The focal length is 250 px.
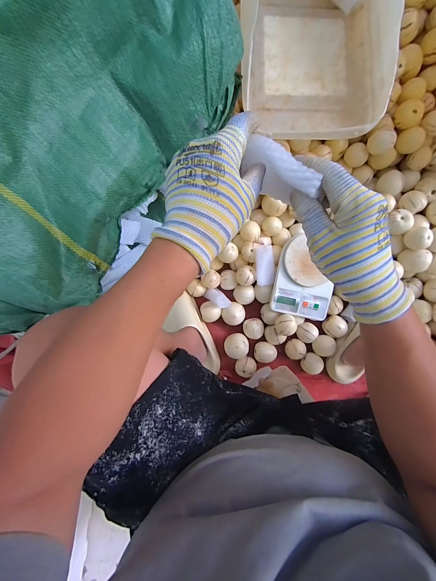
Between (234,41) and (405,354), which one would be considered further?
(234,41)

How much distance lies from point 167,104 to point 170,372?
1.405 feet

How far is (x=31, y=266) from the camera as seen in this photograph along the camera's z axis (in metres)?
0.367

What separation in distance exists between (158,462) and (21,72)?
1.738 ft

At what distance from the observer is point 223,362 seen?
2.397 feet

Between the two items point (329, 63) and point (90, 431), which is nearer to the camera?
point (90, 431)

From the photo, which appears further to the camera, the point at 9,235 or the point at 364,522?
the point at 9,235

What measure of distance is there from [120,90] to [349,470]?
0.625m

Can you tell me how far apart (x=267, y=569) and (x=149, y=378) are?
0.674 feet

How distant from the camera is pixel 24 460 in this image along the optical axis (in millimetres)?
189

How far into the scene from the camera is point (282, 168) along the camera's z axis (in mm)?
230

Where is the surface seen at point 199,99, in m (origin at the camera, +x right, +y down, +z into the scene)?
(-0.031, -0.321, 0.420)

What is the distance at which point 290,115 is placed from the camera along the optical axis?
532mm

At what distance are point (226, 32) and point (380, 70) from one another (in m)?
0.340

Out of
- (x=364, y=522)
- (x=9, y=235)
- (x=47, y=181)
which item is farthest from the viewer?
(x=47, y=181)

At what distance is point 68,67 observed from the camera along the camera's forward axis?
36.2 centimetres

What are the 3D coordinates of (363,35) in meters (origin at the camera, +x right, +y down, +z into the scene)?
(0.314, -0.552, 0.539)

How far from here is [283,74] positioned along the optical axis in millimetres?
538

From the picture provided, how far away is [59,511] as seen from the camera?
0.196 m

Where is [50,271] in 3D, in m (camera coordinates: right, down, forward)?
(-0.262, -0.030, 0.390)

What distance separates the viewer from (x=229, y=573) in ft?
0.579

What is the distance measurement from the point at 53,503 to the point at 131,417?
98 millimetres

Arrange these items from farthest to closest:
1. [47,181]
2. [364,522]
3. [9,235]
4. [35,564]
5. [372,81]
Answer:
[372,81], [47,181], [9,235], [364,522], [35,564]
